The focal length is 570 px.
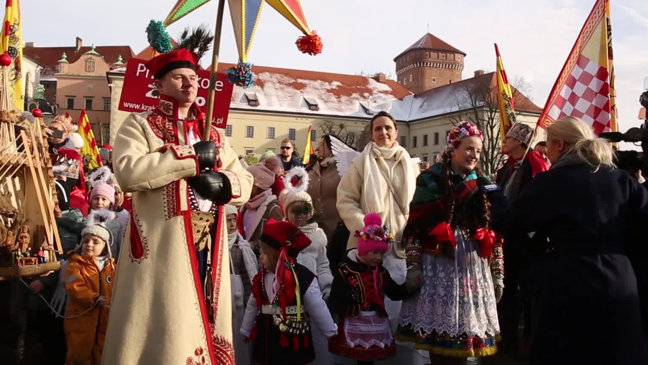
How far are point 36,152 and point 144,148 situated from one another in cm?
94

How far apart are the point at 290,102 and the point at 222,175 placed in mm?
54457

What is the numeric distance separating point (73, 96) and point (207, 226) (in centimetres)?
6627

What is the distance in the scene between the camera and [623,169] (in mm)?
4176

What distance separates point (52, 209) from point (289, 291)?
5.69ft

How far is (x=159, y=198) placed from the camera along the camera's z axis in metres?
2.66

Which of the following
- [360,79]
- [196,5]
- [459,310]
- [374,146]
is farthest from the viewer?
[360,79]

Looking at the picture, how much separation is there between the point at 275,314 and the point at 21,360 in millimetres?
2889

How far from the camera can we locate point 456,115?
53201 mm

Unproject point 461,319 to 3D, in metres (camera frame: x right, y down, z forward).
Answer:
(0.93, 0.93, 3.87)

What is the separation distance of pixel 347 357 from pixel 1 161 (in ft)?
9.07

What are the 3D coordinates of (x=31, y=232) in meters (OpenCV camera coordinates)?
(-1.63, 0.28, 3.09)

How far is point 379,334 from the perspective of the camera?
164 inches

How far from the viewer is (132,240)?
2.64 metres

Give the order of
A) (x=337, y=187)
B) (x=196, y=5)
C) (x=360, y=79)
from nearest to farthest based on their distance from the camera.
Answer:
1. (x=196, y=5)
2. (x=337, y=187)
3. (x=360, y=79)

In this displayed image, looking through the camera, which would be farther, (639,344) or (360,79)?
(360,79)

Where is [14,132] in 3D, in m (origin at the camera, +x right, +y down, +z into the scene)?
(-1.75, -0.28, 3.14)

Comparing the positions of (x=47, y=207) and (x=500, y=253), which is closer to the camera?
(x=47, y=207)

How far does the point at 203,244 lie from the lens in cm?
277

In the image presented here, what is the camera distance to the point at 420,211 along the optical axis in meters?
4.04

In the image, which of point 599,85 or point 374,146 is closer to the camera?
point 374,146

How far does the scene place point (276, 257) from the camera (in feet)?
13.9

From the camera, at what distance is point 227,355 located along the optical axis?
276 cm
